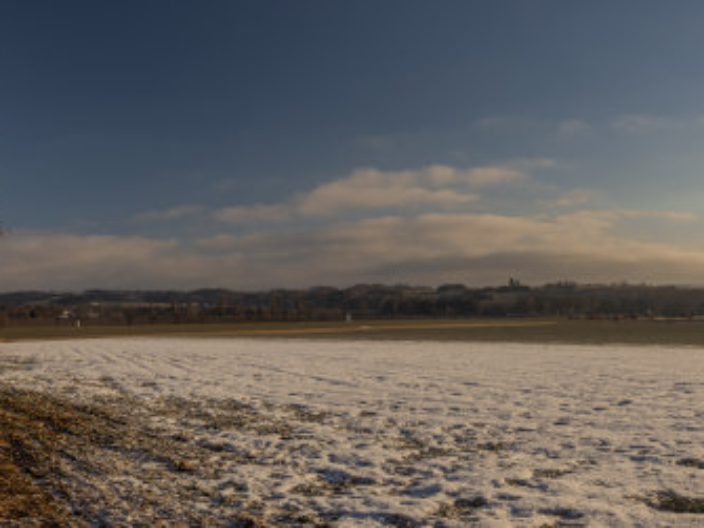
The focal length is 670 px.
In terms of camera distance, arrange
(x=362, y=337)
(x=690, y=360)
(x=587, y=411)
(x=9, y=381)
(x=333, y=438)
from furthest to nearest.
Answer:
(x=362, y=337), (x=690, y=360), (x=9, y=381), (x=587, y=411), (x=333, y=438)

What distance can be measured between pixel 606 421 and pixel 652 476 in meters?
4.38

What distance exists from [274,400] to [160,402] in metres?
2.63

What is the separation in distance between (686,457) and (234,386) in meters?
12.1

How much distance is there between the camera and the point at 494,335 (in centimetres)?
6859

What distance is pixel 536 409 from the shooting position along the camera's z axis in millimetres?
15053

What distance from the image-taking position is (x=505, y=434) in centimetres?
1217

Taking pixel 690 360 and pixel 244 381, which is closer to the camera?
pixel 244 381

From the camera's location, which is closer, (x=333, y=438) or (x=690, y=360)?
(x=333, y=438)

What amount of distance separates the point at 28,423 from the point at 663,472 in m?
10.2

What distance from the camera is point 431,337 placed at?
63740 mm

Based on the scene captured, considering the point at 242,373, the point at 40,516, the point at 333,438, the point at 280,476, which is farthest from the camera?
the point at 242,373

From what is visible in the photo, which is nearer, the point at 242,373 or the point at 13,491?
the point at 13,491

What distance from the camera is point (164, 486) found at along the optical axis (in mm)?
8397

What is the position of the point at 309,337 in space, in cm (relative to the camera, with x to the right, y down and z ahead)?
(-405, 705, 6439)

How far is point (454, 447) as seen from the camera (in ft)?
36.5

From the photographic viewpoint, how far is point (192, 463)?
31.6ft

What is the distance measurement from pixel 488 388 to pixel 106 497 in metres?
13.1

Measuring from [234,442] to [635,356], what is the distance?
92.4 feet

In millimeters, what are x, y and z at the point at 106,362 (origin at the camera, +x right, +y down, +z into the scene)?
(-9670, 3880, 26270)

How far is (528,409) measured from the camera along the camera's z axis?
15.1m

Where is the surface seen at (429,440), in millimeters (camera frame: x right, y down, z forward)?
(1341, 3051, 11638)

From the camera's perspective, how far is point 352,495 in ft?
27.0
